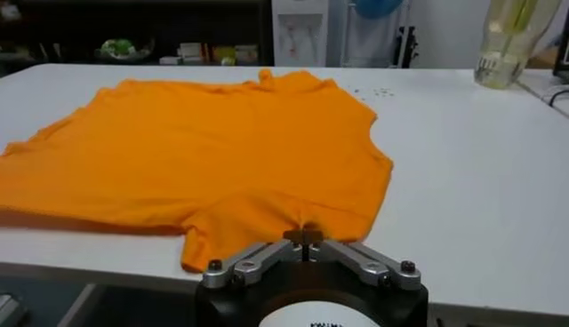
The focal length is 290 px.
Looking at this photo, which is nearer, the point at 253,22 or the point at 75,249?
the point at 75,249

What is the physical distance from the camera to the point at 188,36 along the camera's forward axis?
6.559 feet

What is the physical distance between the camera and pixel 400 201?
0.330 meters

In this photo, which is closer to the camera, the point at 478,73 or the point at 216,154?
the point at 216,154

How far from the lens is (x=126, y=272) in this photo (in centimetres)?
26.2

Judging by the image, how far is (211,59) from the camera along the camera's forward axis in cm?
198.7

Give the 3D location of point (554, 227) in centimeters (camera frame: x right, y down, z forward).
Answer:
(27.0, 6.4, 29.3)

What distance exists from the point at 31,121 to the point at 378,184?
60.6 cm

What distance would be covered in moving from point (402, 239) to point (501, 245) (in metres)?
0.093

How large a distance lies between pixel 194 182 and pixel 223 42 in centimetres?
187.5

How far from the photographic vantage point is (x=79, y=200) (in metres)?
0.334

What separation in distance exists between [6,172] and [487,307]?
55.9 cm

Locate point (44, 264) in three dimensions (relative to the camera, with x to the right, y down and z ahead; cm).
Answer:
(-22.9, 9.4, 27.2)

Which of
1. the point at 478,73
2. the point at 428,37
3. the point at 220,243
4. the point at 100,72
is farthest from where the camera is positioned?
the point at 428,37

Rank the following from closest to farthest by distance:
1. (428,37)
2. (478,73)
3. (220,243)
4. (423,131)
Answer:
(220,243)
(423,131)
(478,73)
(428,37)

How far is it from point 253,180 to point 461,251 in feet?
0.765

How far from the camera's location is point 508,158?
39.2 cm

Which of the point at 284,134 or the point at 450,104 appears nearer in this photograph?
the point at 284,134

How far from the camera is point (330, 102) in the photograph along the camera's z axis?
547 millimetres

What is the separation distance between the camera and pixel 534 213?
0.310 metres

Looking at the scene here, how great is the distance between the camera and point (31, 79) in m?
0.712

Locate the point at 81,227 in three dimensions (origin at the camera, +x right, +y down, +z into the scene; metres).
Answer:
(-0.221, 0.068, 0.308)

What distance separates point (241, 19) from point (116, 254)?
194.0 centimetres
